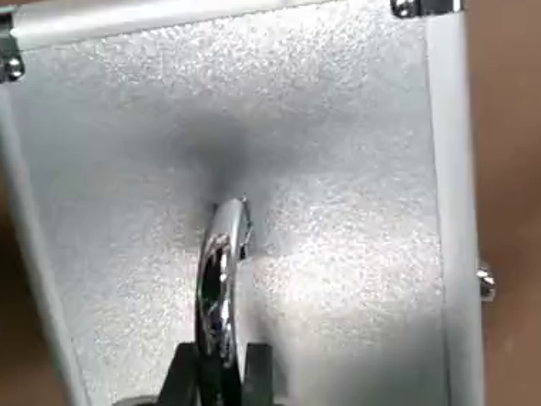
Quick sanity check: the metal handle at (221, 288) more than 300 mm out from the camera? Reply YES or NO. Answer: NO
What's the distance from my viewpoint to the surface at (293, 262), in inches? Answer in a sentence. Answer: The camera is separated from the surface at (293, 262) by 6.6 in.
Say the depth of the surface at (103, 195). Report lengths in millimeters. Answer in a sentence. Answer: From where the picture was taken, the surface at (103, 195) is about 164 mm away.
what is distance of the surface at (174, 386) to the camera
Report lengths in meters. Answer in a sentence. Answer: From the viewpoint of this photo, the surface at (174, 386) is 0.126 m away.
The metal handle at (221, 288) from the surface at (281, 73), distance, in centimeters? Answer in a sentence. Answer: A straight line from the metal handle at (221, 288) to the surface at (281, 73) would be 6.3 cm long.
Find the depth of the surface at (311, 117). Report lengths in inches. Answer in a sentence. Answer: Measured from the camera, the surface at (311, 117) is 6.2 in away.
